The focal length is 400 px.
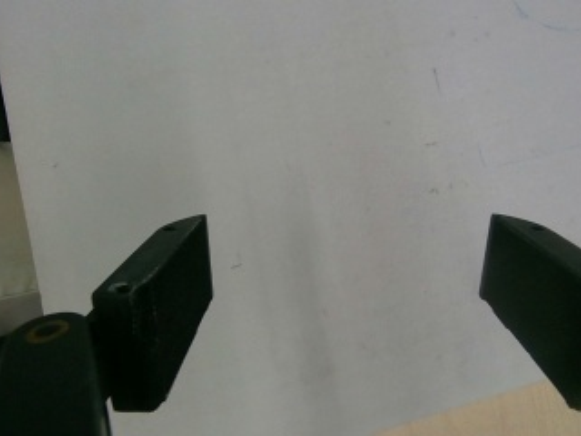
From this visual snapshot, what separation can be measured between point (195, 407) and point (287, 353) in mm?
54

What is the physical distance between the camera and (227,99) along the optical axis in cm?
22.2

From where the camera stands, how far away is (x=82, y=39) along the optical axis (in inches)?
8.80

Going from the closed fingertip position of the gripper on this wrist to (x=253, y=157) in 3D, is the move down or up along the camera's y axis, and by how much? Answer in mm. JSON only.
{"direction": "up", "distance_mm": 40}

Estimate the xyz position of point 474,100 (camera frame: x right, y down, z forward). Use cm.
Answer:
(10.9, -6.9, 22.7)

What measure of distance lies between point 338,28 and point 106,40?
0.431 ft

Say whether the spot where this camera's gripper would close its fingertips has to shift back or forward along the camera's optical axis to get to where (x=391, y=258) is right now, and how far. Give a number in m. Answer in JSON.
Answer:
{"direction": "forward", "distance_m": 0.103}

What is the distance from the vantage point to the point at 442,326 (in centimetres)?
21.1

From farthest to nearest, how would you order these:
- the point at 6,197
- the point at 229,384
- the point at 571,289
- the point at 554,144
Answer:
1. the point at 6,197
2. the point at 554,144
3. the point at 229,384
4. the point at 571,289

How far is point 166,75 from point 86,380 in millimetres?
200

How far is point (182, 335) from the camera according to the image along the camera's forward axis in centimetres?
8.5

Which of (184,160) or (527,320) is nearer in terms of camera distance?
(527,320)

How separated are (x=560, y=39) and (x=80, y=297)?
1.029ft

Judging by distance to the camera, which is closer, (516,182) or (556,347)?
(556,347)

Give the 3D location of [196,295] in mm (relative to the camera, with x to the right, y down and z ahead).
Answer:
(-22, 18, 94)

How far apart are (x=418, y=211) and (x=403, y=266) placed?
32 millimetres

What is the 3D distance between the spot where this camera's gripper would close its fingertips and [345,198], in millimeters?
108

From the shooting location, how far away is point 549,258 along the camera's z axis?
0.075 meters

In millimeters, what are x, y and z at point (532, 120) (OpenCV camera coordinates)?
(144, -58, 226)

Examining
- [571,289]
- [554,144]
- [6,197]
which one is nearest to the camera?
[571,289]

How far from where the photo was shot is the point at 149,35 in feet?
0.737

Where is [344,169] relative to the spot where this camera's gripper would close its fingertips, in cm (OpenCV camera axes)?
(1.6, -3.3, 10.8)

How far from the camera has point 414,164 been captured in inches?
8.70

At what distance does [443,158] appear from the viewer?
222mm

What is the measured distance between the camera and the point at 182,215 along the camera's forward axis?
0.214m

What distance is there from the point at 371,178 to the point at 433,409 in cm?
12.9

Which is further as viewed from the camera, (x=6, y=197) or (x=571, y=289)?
(x=6, y=197)
